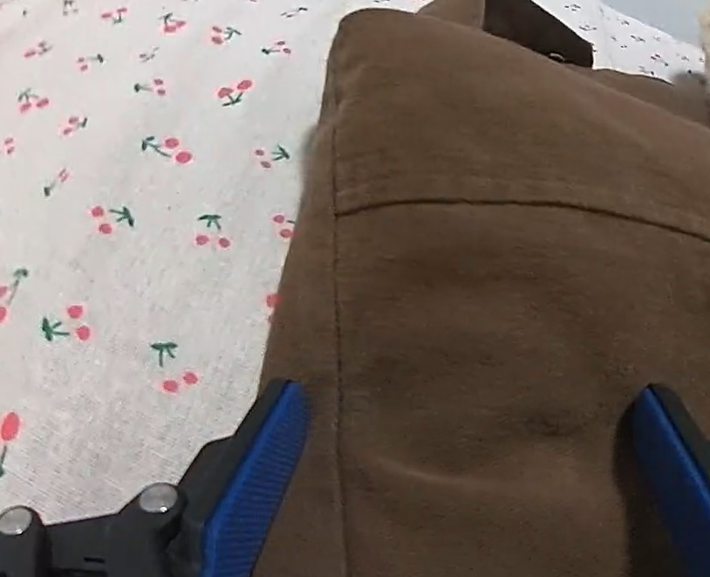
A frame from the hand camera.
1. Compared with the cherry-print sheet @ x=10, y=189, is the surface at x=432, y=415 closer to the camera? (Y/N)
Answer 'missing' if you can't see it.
Y.
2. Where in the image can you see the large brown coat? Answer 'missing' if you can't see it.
x=561, y=296
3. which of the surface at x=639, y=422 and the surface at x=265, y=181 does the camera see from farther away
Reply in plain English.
Farther: the surface at x=265, y=181
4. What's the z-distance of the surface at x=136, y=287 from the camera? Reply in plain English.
Estimated at 6.3 in.
